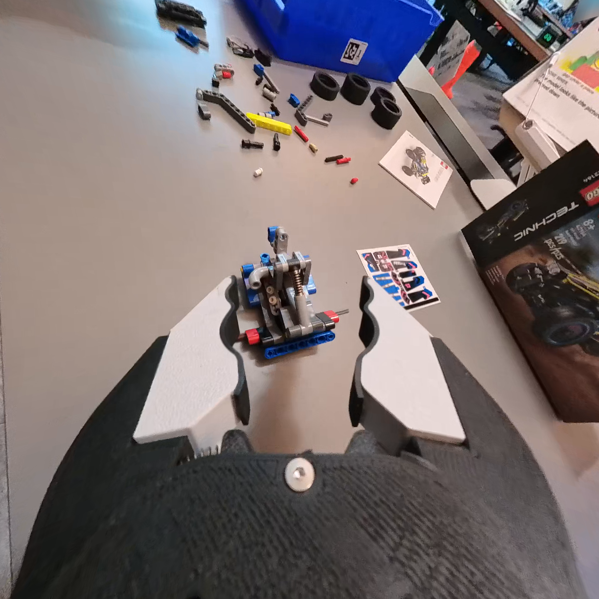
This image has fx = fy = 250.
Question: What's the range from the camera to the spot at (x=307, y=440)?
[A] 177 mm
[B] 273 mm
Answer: A

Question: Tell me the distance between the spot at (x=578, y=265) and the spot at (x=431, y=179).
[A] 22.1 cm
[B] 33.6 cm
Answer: A

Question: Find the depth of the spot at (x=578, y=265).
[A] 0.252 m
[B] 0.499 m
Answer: A

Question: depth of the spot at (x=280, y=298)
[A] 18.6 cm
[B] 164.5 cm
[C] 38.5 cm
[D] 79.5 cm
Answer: A

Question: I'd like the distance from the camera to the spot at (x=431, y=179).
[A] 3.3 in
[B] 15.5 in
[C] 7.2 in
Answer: B

